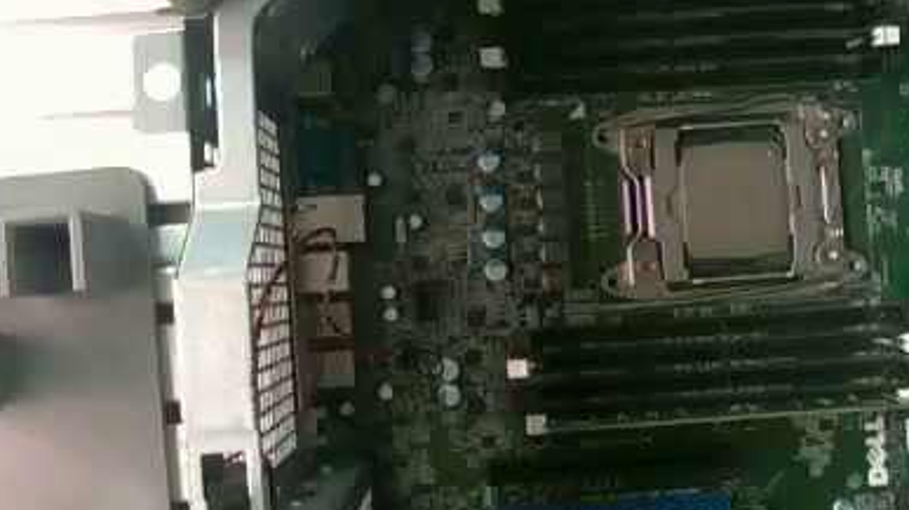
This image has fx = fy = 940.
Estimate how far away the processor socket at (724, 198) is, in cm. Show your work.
Physical size ≈ 8.3 cm
Edge pixels: (624, 206), (839, 189)
Size in the image = sqrt((839 - 624)^2 + (206 - 189)^2) = 216 px
Depth = focal length * physical size / size in the image = 940 * 8.3 / 216 = 36.1 cm
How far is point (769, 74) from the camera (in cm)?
35.8
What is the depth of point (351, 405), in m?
0.348
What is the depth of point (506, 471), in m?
0.350
